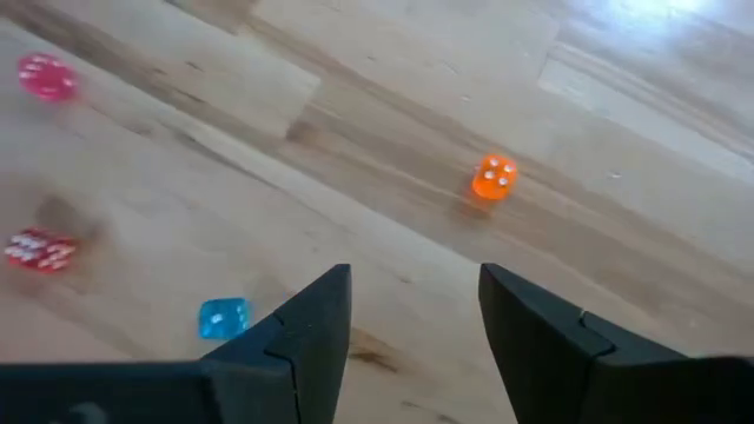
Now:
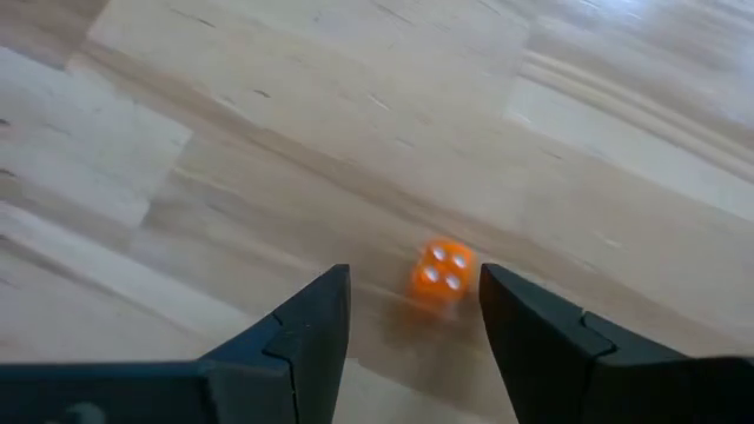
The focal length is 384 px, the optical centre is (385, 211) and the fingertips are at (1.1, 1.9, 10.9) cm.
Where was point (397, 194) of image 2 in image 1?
[463, 131]
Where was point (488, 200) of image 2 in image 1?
[526, 140]
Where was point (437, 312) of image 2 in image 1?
[489, 208]
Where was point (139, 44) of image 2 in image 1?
[286, 20]
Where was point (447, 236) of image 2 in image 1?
[497, 160]
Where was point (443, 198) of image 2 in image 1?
[495, 135]
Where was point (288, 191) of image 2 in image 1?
[387, 124]
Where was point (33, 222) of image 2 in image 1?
[211, 130]
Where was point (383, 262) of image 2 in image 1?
[452, 174]
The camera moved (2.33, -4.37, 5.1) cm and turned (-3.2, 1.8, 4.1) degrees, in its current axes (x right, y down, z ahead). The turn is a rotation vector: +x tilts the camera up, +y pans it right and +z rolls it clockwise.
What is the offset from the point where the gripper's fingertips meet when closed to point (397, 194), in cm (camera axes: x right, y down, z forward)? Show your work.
In image 1: (463, 131)
Lens distortion: small
Corrected for the turn = (463, 131) rotated by (3.2, -1.8, -4.1) degrees = (445, 104)
Disparity in y = 104 - 194 = -90 px
Pixels from centre = 104 - 211 = -107 px
Depth = (focal length * move down - pixels from centre * move ahead) / disparity = (384 * (-4.37) - (-107) * 5.1) / (-90) = (-1678.08 - (-545.7)) / (-90) = -1132.38 / (-90) = 12.6 cm
Right of the camera = (x - centre x) * depth / focal length = (397 - 385) * 12.6 / 384 = 0.4 cm
Down from the camera = (y - centre y) * depth / focal length = (194 - 211) * 12.6 / 384 = -0.6 cm
Offset = (right, down, depth) - fingertips = (0.4, -0.6, 12.6) - (1.1, 1.9, 10.9) = (-0.7, -2.5, 1.7) cm
Between the fingers? no
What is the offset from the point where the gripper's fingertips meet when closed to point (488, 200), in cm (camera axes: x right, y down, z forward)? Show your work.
In image 1: (526, 140)
Lens distortion: small
Corrected for the turn = (526, 140) rotated by (3.2, -1.8, -4.1) degrees = (508, 109)
Disparity in y = 109 - 200 = -91 px
Pixels from centre = 109 - 211 = -102 px
Depth = (focal length * move down - pixels from centre * move ahead) / disparity = (384 * (-4.37) - (-102) * 5.1) / (-91) = (-1678.08 - (-520.2)) / (-91) = -1157.88 / (-91) = 12.7 cm
Right of the camera = (x - centre x) * depth / focal length = (488 - 385) * 12.7 / 384 = 3.4 cm
Down from the camera = (y - centre y) * depth / focal length = (200 - 211) * 12.7 / 384 = -0.4 cm
Offset = (right, down, depth) - fingertips = (3.4, -0.4, 12.7) - (1.1, 1.9, 10.9) = (2.3, -2.3, 1.8) cm
Between the fingers? no
